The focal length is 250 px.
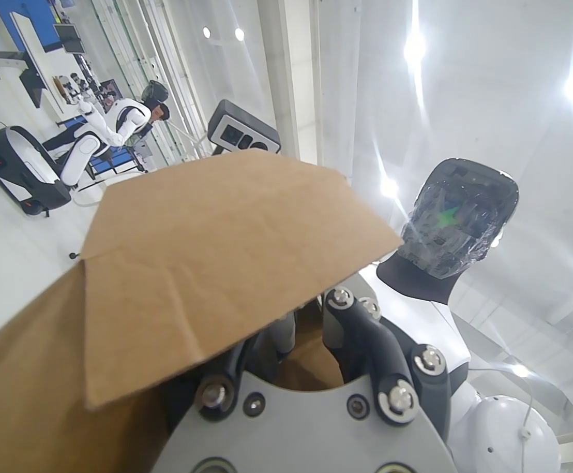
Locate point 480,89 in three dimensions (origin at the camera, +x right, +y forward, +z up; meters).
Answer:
(2.715, 3.110, 2.065)

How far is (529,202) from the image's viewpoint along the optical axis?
3236mm

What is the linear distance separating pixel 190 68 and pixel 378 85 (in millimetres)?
4471

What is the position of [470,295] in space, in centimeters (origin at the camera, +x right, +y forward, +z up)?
(374.0, 470.9, -121.5)

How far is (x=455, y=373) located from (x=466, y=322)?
19.941ft

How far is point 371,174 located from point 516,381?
4.83 m

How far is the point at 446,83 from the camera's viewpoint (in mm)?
3406

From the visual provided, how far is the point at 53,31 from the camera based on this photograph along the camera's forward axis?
2.79 m

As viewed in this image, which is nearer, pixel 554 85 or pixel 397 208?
pixel 554 85

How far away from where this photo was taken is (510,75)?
2.75 metres

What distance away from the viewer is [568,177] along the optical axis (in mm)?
2710

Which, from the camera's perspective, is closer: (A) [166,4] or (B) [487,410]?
(B) [487,410]

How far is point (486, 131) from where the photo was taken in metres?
3.32

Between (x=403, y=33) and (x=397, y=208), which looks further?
(x=397, y=208)

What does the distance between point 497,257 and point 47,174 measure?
19.555 ft

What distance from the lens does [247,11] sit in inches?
175.41

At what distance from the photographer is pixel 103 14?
4698 mm

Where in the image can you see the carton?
[44,373]
